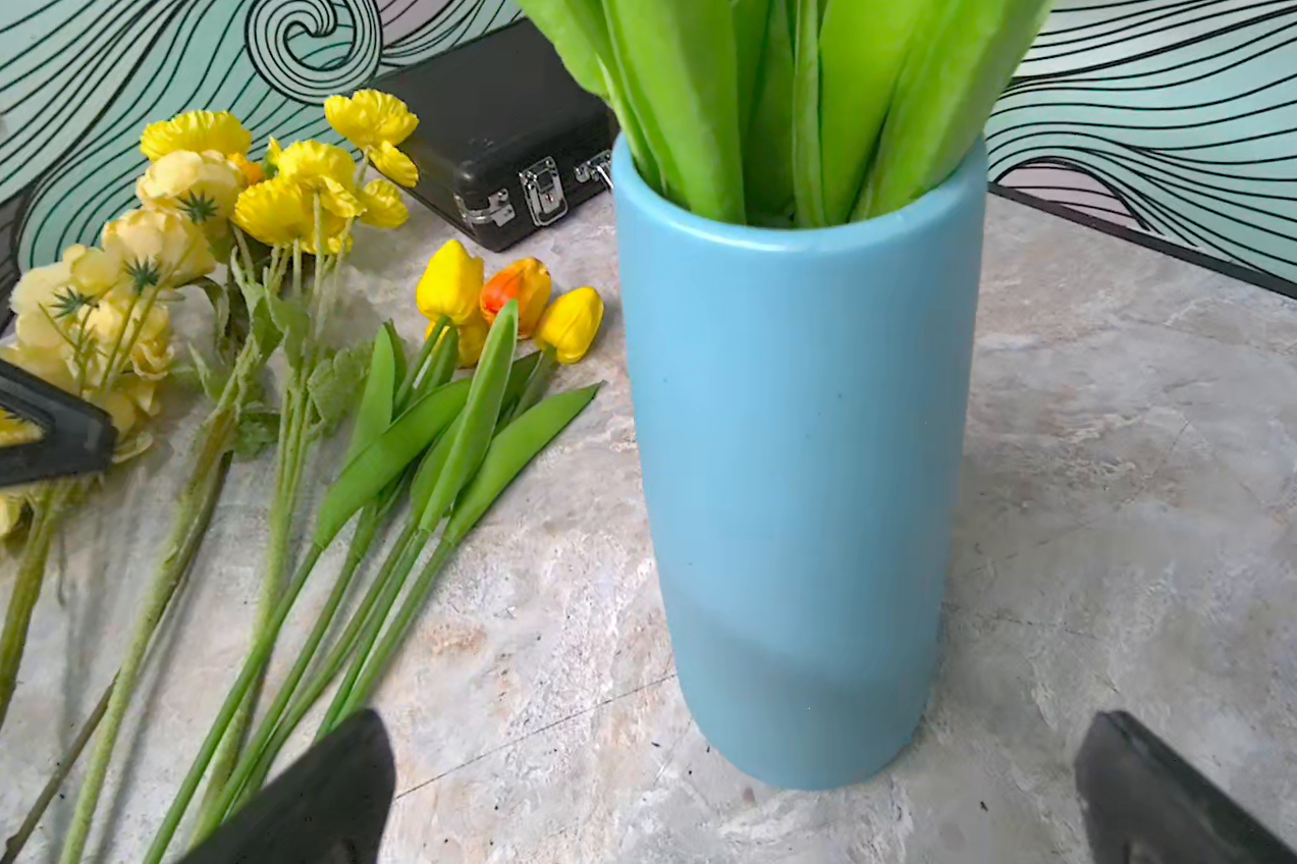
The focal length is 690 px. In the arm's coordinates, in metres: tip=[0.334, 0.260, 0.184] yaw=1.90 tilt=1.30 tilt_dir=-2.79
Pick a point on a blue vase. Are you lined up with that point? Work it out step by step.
Blue vase: at (799, 447)
Where the gripper would land if lowered vertically: below the picture
Error right in the picture ≈ 0.014 m
Error up in the picture ≈ 0.059 m
Picture right, in the arm's axes = (cos(yaw), sin(yaw)) = (cos(1.90), sin(1.90)) = (-0.323, 0.946)
Picture up, in the arm's axes = (-sin(yaw), cos(yaw)) = (-0.946, -0.323)
Move = error right × picture right + error up × picture up = 0.014 × (-0.323, 0.946) + 0.059 × (-0.946, -0.323) = (-0.060, -0.006) m
New position = tip + move = (0.334, 0.260) + (-0.060, -0.006) = (0.274, 0.254) m
Distance to move = √((-0.060)² + (-0.006)²) = 0.060 m
Lined up (within 0.02 m)? 0.060 ≥ 0.02, so no
